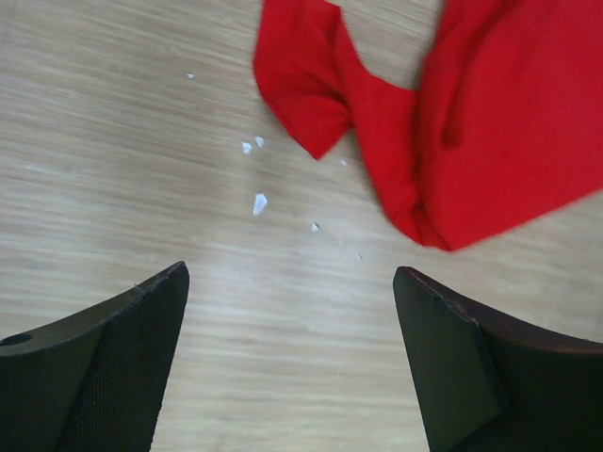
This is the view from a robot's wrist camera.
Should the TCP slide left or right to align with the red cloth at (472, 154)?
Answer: Right
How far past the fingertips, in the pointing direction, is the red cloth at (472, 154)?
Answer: 0.131 m
